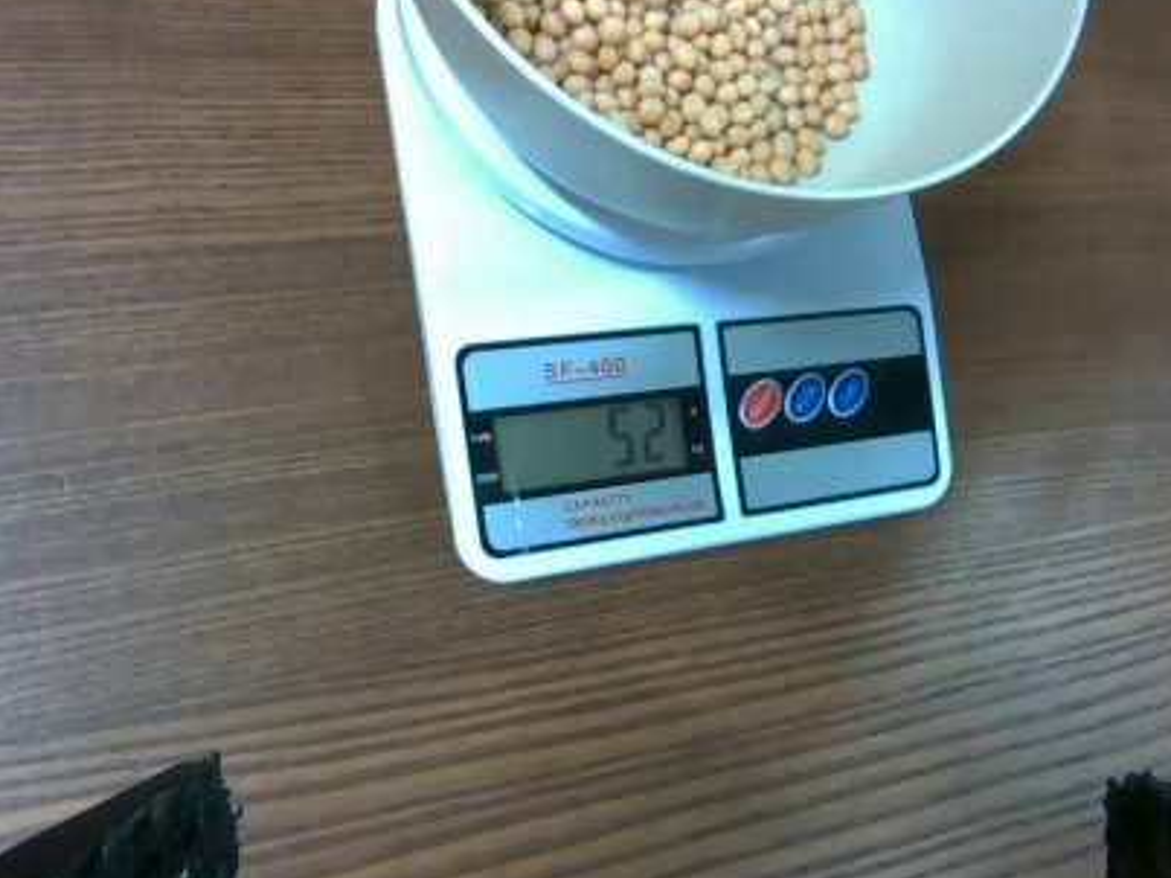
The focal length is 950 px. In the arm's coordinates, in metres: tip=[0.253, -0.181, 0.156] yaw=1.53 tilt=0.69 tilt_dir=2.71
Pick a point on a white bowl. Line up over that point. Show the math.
White bowl: pixel (971, 21)
Spot straight below the gripper: (498, 716)
Gap right in the picture ≈ 0.106 m
Gap up in the picture ≈ 0.179 m
Picture right, in the arm's axes = (cos(yaw), sin(yaw)) = (cos(1.53), sin(1.53)) = (0.041, 0.999)
Picture up, in the arm's axes = (-sin(yaw), cos(yaw)) = (-0.999, 0.041)
Move = gap right * picture right + gap up * picture up = 0.106 * (0.041, 0.999) + 0.179 * (-0.999, 0.041) = (-0.174, 0.113) m
Goal = tip + move = (0.253, -0.181) + (-0.174, 0.113) = (0.079, -0.068) m
Distance to move = sqrt((-0.174)^2 + 0.113^2) = 0.207 m
Already lined up (within 0.02 m)? 0.207 >= 0.02, so no
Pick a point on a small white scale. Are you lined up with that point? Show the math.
Small white scale: pixel (687, 385)
Spot straight below the gripper: (498, 716)
Gap right in the picture ≈ 0.045 m
Gap up in the picture ≈ 0.090 m
Picture right, in the arm's axes = (cos(yaw), sin(yaw)) = (cos(1.53), sin(1.53)) = (0.041, 0.999)
Picture up, in the arm's axes = (-sin(yaw), cos(yaw)) = (-0.999, 0.041)
Move = gap right * picture right + gap up * picture up = 0.045 * (0.041, 0.999) + 0.090 * (-0.999, 0.041) = (-0.088, 0.049) m
Goal = tip + move = (0.253, -0.181) + (-0.088, 0.049) = (0.165, -0.132) m
Distance to move = sqrt((-0.088)^2 + 0.049^2) = 0.101 m
Lined up (within 0.02 m)? 0.101 >= 0.02, so no
